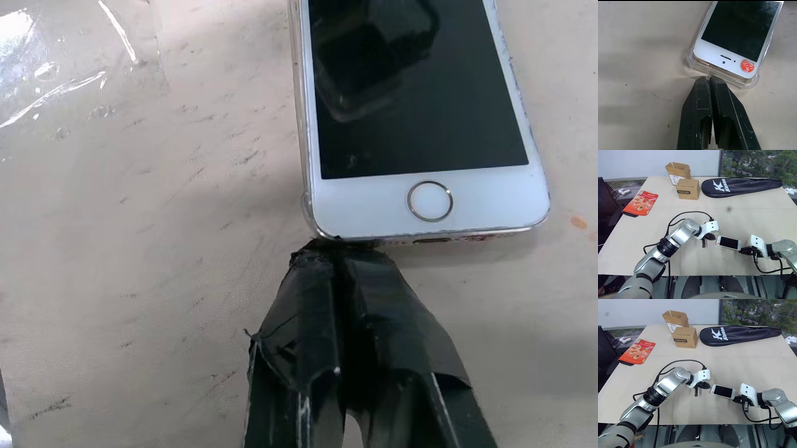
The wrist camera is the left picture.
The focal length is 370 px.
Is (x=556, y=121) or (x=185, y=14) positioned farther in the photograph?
(x=185, y=14)

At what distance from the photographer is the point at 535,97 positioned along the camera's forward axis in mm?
105

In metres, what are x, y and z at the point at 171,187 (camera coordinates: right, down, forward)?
(-0.038, -0.011, 0.113)

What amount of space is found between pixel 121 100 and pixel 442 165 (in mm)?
105

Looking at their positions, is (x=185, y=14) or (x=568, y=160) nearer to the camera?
(x=568, y=160)

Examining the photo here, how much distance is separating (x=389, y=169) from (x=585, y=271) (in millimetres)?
57

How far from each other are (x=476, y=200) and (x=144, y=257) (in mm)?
92

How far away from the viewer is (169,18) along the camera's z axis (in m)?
0.13

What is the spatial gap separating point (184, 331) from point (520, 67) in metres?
0.12

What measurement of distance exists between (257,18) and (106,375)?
12.1cm

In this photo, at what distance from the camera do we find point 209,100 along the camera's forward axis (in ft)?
0.39

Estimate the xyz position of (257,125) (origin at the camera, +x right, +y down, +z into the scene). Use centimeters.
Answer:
(-1.1, -3.1, 11.5)

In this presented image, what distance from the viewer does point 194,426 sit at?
0.09 meters

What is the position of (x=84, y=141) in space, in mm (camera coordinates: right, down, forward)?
(-70, -27, 121)

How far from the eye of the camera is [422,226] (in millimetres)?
89

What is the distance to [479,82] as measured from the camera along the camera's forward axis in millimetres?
99

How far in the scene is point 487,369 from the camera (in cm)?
8.9

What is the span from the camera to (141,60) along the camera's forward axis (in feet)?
0.42

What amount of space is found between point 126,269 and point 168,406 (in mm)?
40

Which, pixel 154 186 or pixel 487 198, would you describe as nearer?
pixel 487 198

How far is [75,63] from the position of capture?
13.0cm
